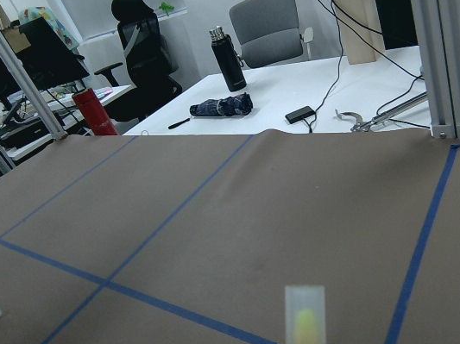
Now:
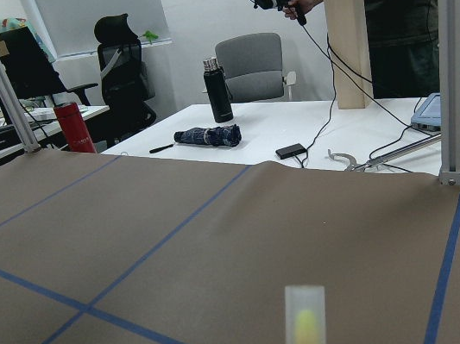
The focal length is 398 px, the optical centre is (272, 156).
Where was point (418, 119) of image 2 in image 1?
hidden
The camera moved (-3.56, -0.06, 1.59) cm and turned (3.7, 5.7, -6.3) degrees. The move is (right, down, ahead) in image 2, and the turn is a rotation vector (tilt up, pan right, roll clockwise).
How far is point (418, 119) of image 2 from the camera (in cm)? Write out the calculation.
Same point in image 1: hidden, so can't triangulate
Depth: about 105.5 cm
